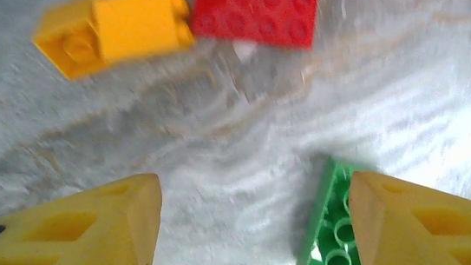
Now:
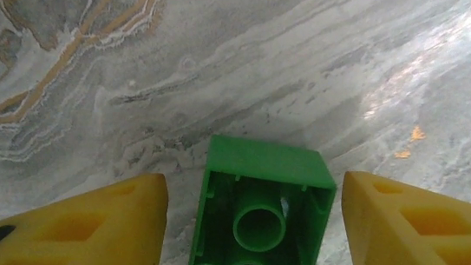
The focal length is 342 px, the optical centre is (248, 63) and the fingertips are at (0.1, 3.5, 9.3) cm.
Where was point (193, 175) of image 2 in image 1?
[312, 179]
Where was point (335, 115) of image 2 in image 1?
[391, 154]
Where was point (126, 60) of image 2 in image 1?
[287, 111]
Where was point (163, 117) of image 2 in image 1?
[301, 144]
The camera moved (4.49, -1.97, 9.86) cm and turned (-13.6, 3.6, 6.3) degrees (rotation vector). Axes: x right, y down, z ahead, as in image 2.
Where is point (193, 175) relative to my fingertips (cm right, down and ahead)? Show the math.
Same point in image 1: (312, 179)
Lens distortion: small
Corrected for the turn = (312, 179) rotated by (13.6, -3.6, -6.3) degrees = (295, 87)
Parallax in x = 295 - 193 = 102 px
Pixels from centre = 295 - 248 = 47 px
Depth = (focal length * move right - pixels from centre * move ahead) / parallax = (342 * 4.49 - 47 * 9.86) / 102 = (1535.58 - 463.42) / 102 = 1072.16 / 102 = 10.5 cm
Right of the camera = (x - centre x) * depth / focal length = (193 - 248) * 10.5 / 342 = -1.7 cm
Down from the camera = (y - centre y) * depth / focal length = (175 - 63) * 10.5 / 342 = 3.4 cm
Offset = (right, down, depth) - fingertips = (-1.7, 3.4, 10.5) - (0.1, 3.5, 9.3) = (-1.8, -0.1, 1.2) cm
Between the fingers? maybe
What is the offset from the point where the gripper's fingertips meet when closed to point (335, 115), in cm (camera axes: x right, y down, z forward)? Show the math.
Same point in image 1: (391, 154)
Lens distortion: small
Corrected for the turn = (391, 154) rotated by (13.6, -3.6, -6.3) degrees = (367, 56)
Parallax in y = 56 - 115 = -59 px
Pixels from centre = 56 - 63 = -7 px
Depth = (focal length * move down - pixels from centre * move ahead) / parallax = (342 * (-1.97) - (-7) * 9.86) / (-59) = (-673.74 - (-69.02)) / (-59) = -604.72 / (-59) = 10.2 cm
Right of the camera = (x - centre x) * depth / focal length = (335 - 248) * 10.2 / 342 = 2.6 cm
Down from the camera = (y - centre y) * depth / focal length = (115 - 63) * 10.2 / 342 = 1.6 cm
Offset = (right, down, depth) - fingertips = (2.6, 1.6, 10.2) - (0.1, 3.5, 9.3) = (2.5, -1.9, 0.9) cm
Between the fingers? no
